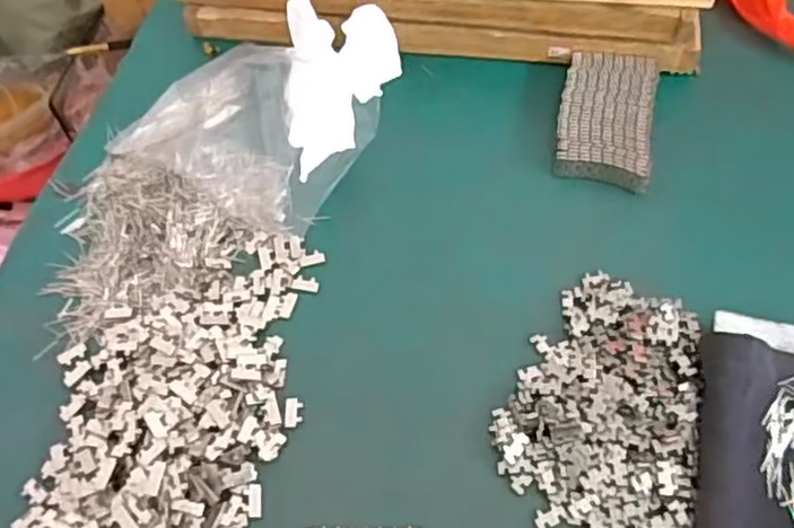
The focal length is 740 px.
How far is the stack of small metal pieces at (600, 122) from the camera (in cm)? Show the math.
Opposite edges: (607, 52), (607, 184)
True size ~ 9.7 cm
Size in pixels = 184 - 52 = 132 px
Depth = focal length * true size / size in pixels = 740 * 9.7 / 132 = 54.4 cm
